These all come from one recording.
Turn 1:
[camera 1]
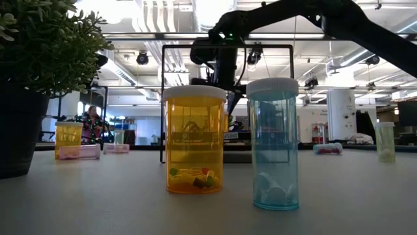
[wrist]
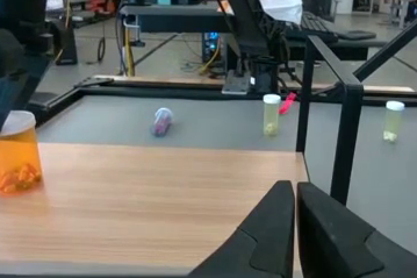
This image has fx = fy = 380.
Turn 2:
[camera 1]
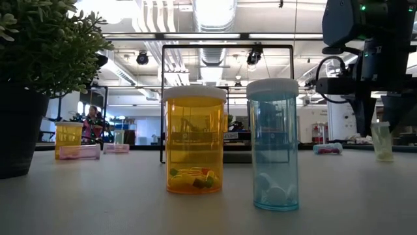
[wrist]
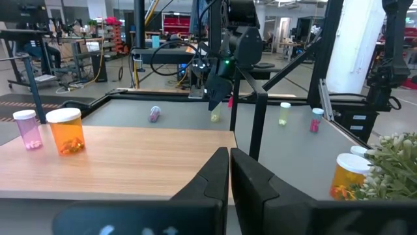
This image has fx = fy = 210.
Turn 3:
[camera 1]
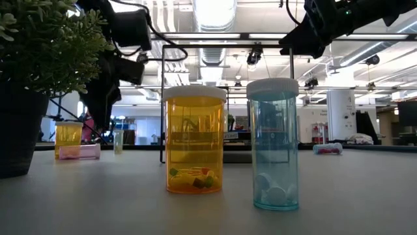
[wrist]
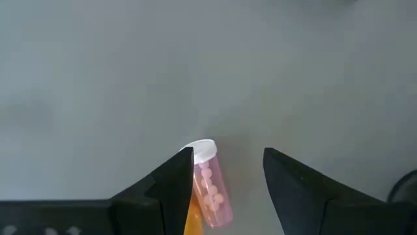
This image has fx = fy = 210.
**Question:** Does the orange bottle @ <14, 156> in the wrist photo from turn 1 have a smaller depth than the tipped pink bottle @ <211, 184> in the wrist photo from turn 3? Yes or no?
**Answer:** No

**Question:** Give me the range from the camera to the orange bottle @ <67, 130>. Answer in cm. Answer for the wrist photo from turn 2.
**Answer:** 33.7

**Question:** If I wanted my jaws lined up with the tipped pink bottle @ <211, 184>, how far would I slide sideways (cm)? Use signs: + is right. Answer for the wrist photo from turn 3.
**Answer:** -0.9

